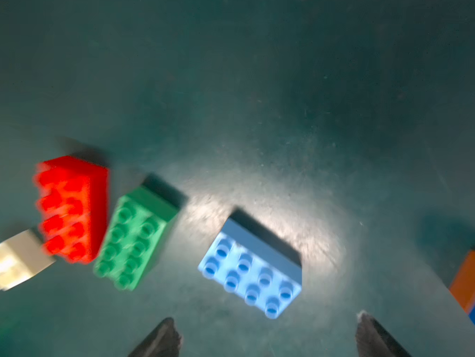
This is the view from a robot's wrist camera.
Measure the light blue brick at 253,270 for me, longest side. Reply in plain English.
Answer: around 6 cm
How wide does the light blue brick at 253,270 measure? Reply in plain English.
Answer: Best guess: 4 cm.
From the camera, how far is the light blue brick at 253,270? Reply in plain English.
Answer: Approximately 15 cm.
